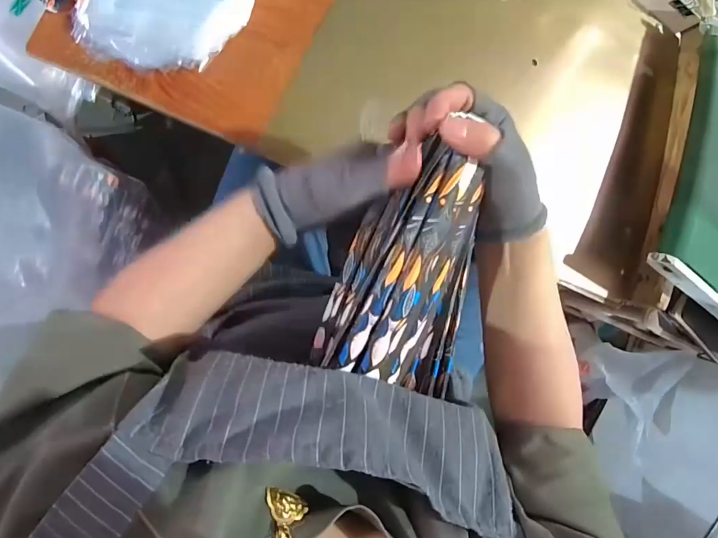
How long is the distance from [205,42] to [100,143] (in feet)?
2.802

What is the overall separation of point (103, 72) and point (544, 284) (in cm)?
52.3

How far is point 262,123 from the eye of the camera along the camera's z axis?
0.447 m

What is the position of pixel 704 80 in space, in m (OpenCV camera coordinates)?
(0.508, -0.267, 0.417)

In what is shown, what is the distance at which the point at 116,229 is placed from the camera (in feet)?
2.102

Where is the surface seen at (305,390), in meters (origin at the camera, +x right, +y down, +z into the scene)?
(-0.031, 0.070, 0.234)

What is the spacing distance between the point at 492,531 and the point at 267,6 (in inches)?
20.96

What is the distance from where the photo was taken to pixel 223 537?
155 millimetres

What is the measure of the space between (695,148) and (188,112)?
0.651 metres

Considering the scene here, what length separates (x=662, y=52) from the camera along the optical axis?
0.504 meters

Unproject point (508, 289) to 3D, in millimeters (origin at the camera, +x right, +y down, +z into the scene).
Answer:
(114, 17, 309)

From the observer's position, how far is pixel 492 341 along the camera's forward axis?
1.104ft

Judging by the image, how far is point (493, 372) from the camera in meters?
0.342

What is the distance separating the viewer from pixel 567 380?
0.313 metres

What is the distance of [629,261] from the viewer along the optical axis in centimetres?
52.0

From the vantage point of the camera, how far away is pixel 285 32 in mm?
423
